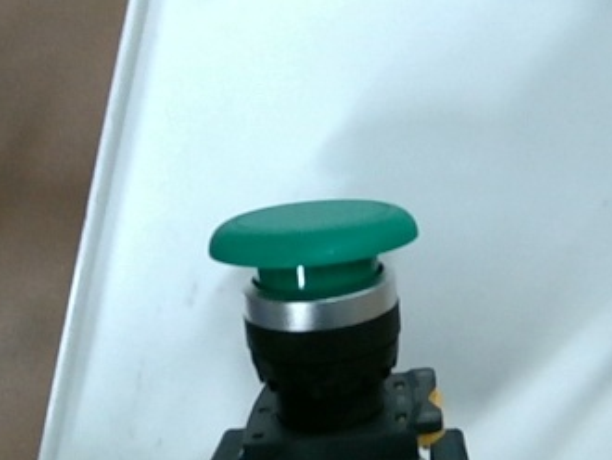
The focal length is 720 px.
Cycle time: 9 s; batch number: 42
[request] How far off is the green cap at (312, 238) from whoever took this picture? Answer in a sentence.
[reply] Relative to the camera, the green cap at (312, 238) sits at a depth of 130mm.
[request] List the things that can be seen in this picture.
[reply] A green push button with a silver ring and black base, a small yellow part, a white surface and a brown area at the left.
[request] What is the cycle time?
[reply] The cycle time is 9 s.
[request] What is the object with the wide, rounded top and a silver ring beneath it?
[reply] It is a mushroom-style push button.
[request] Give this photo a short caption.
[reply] Green mushroom-head push button
